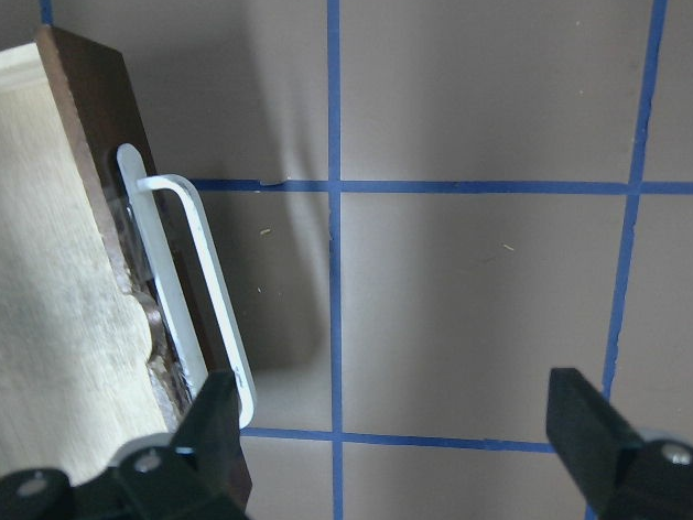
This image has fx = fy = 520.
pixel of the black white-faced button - Not in the image.
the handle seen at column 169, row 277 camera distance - 30.5 cm.
